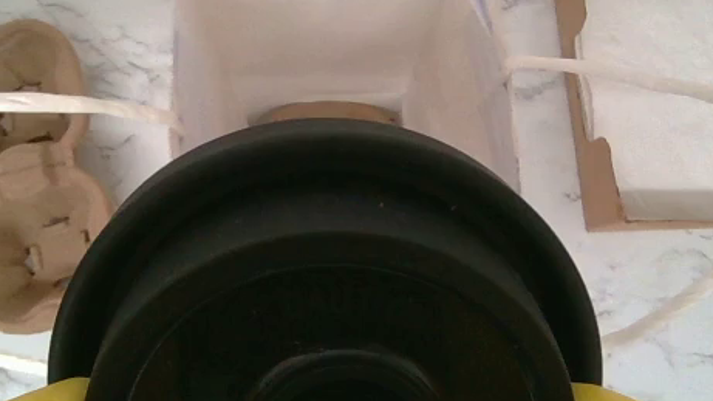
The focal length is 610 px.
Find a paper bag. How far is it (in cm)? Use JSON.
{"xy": [322, 11], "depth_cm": 27.4}
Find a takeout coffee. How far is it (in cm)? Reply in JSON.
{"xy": [322, 336], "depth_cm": 7.8}
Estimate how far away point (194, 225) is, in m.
0.085
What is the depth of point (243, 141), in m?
0.086
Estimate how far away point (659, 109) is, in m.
0.458
